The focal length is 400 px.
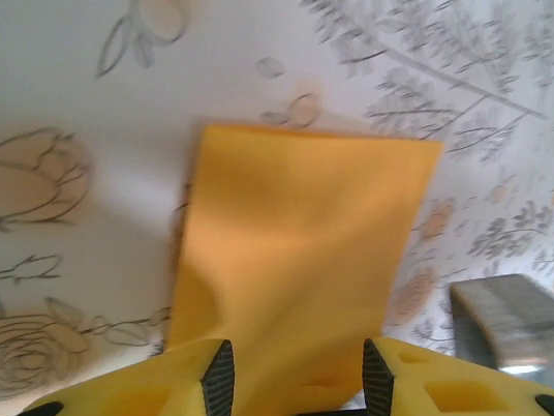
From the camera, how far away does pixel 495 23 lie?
0.128 m

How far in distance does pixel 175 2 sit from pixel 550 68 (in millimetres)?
164

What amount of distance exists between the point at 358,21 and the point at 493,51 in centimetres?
6.8

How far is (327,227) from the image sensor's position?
0.382ft

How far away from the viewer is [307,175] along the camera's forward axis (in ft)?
0.337

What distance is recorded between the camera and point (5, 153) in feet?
0.213

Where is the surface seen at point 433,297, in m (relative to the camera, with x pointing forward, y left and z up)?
(0.190, -0.075, -0.043)

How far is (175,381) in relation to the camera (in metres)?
0.071

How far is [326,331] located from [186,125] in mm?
94

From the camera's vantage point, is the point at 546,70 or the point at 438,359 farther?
the point at 546,70

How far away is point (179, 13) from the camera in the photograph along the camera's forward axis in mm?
71

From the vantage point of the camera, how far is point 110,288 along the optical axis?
8.6 cm

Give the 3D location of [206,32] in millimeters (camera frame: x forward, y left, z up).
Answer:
(75, 13, 33)

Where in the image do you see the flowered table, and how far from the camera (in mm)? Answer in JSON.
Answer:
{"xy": [50, 52], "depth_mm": 63}

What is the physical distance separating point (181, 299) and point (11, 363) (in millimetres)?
35

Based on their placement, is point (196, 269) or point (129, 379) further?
point (196, 269)

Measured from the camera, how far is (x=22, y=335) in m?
0.079
